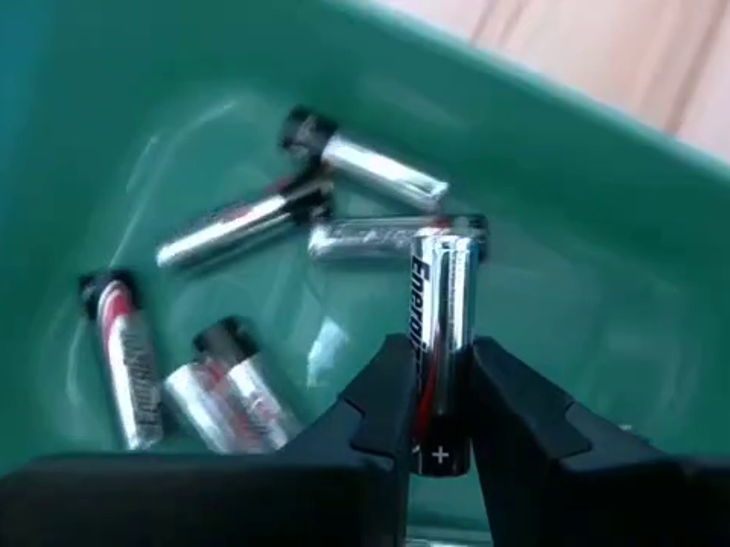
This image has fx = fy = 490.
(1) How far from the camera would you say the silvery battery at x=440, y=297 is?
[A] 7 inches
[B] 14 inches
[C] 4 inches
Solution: [C] 4 inches
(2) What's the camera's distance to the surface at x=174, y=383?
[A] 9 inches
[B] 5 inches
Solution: [B] 5 inches
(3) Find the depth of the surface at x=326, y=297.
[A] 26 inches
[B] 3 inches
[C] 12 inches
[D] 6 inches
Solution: [D] 6 inches
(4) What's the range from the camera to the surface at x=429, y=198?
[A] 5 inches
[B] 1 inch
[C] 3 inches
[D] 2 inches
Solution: [A] 5 inches
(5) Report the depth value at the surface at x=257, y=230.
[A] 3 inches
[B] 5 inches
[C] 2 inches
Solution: [B] 5 inches
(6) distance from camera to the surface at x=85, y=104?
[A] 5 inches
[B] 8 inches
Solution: [A] 5 inches
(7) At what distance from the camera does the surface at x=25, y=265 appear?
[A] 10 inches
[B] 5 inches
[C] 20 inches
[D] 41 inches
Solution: [B] 5 inches
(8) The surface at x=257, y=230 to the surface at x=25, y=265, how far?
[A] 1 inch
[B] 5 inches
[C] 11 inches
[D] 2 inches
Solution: [D] 2 inches
